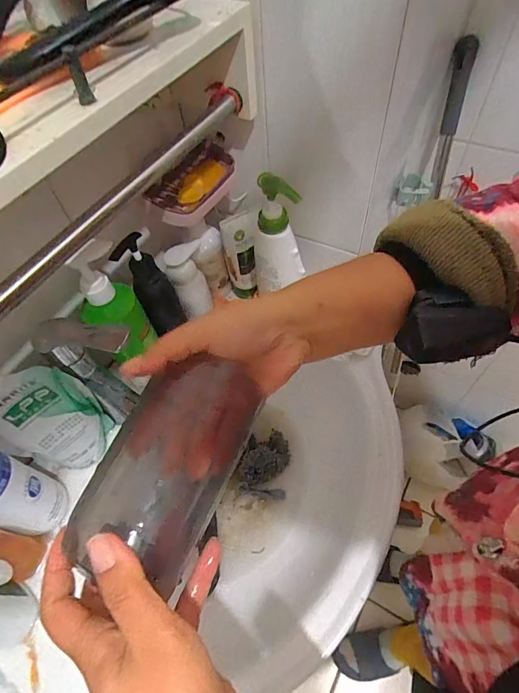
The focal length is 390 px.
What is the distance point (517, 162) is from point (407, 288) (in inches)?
23.09

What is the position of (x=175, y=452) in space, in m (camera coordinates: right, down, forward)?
(-0.060, 0.076, 0.281)

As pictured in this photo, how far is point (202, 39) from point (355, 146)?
1.015ft

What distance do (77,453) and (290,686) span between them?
34.1 centimetres

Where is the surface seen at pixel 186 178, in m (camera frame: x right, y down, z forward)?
(-0.093, -0.213, 0.500)

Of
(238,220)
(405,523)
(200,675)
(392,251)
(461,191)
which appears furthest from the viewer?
(405,523)

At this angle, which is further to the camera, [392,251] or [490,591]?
[490,591]

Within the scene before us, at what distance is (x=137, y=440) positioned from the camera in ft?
0.893

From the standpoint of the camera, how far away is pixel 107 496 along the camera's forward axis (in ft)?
0.829

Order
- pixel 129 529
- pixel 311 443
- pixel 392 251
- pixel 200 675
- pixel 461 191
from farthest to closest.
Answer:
pixel 461 191, pixel 311 443, pixel 392 251, pixel 129 529, pixel 200 675

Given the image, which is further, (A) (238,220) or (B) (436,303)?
(A) (238,220)

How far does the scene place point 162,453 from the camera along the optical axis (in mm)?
278

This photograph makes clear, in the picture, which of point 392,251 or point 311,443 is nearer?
point 392,251

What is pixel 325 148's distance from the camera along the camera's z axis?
0.562 meters

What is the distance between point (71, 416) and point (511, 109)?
0.764 metres

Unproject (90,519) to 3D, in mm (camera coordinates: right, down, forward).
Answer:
(-104, 106, 242)

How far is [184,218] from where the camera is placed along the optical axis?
46.3cm

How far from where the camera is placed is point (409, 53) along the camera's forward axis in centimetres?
51.8

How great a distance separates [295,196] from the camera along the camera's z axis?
0.423 metres

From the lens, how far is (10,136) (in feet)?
0.847

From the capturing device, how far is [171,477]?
0.276 m

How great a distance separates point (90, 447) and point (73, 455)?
0.068 feet

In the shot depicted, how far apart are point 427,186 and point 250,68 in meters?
0.304
